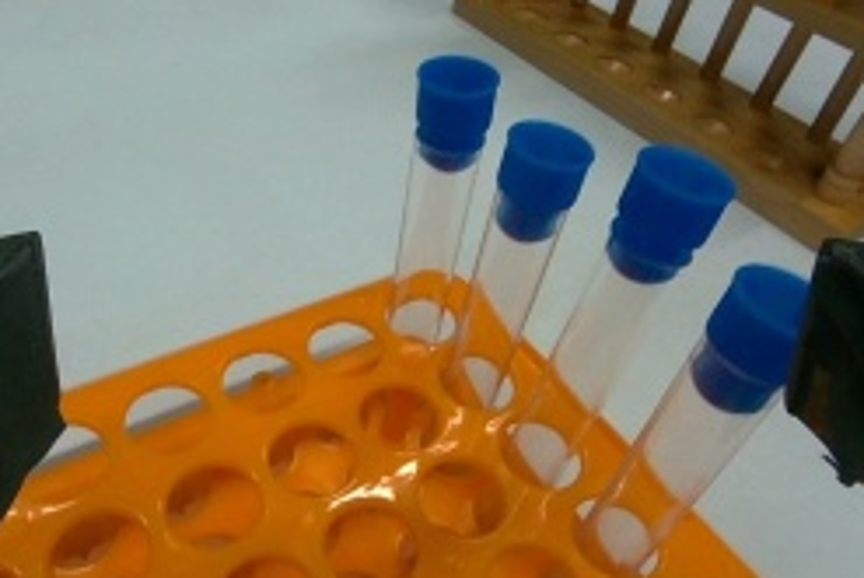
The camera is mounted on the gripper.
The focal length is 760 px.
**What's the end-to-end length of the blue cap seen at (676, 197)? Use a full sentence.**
In real life, the blue cap seen at (676, 197) is about 0.02 m long.

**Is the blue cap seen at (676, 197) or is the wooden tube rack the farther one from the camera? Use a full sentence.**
Out of the blue cap seen at (676, 197) and the wooden tube rack, the one further from the camera is the wooden tube rack.

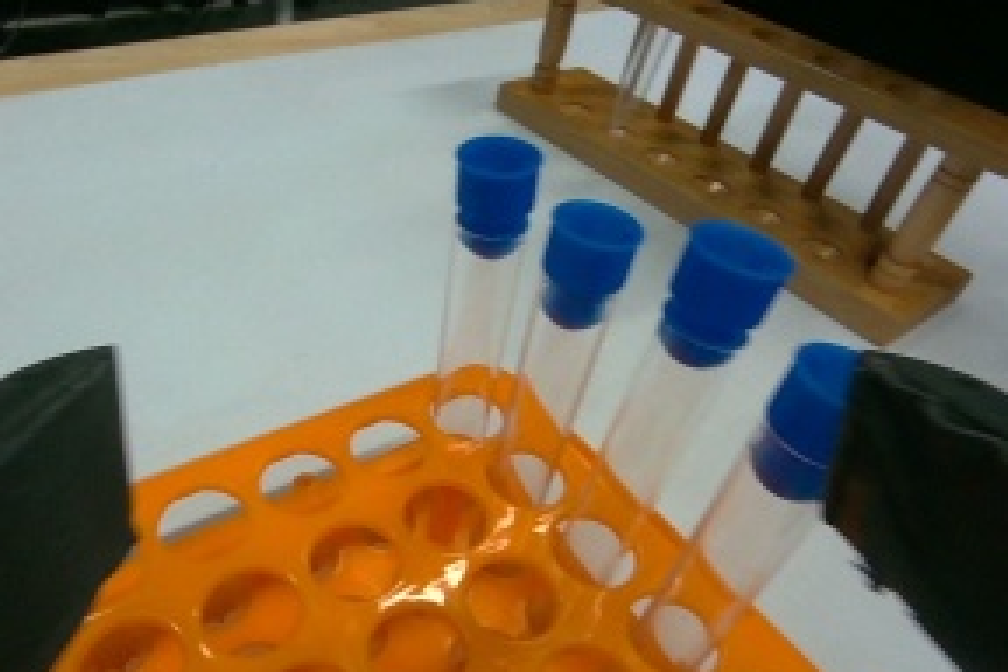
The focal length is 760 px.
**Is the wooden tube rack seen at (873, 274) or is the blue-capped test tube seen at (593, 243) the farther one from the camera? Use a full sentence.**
Out of the wooden tube rack seen at (873, 274) and the blue-capped test tube seen at (593, 243), the one further from the camera is the wooden tube rack.

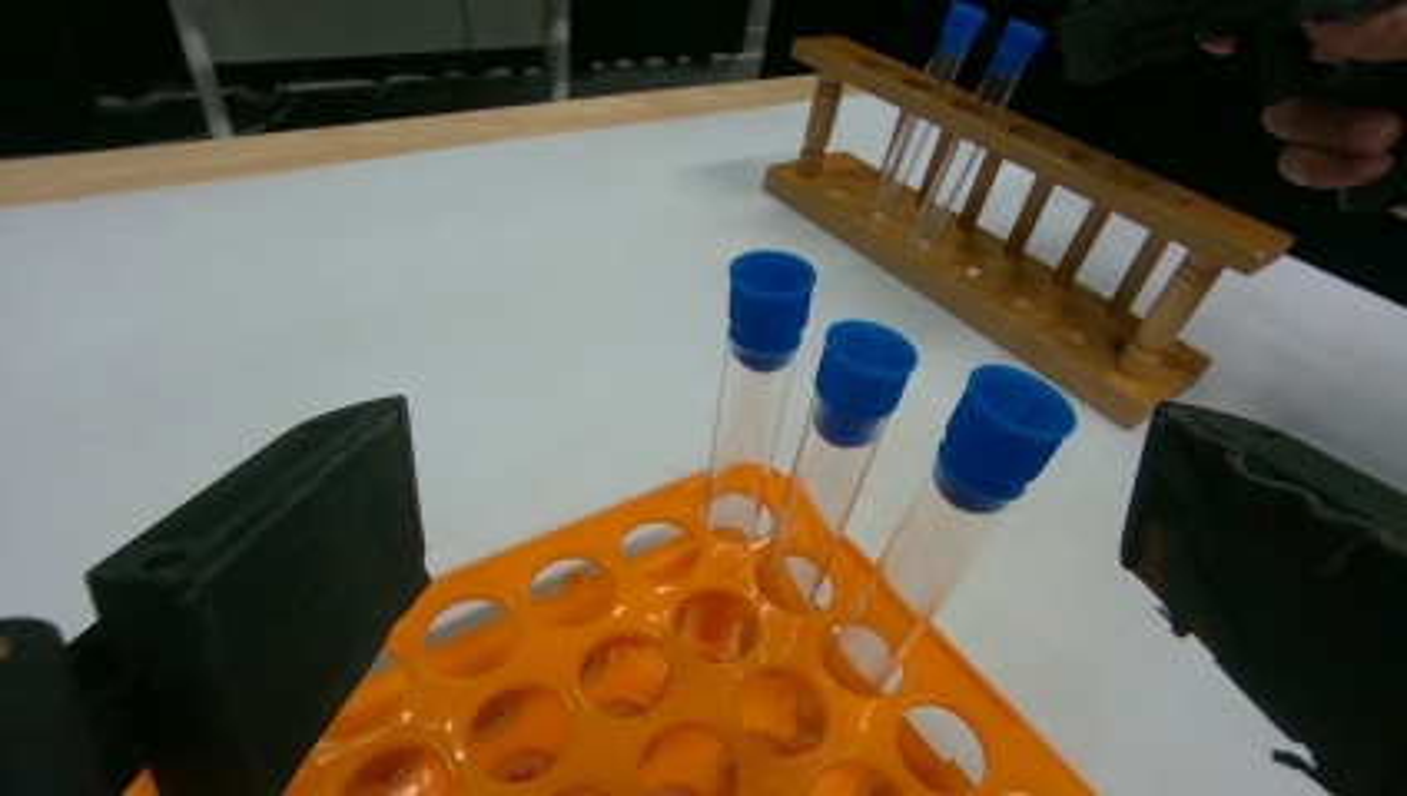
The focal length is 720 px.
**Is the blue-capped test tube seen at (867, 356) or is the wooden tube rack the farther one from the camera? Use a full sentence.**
Out of the blue-capped test tube seen at (867, 356) and the wooden tube rack, the one further from the camera is the wooden tube rack.

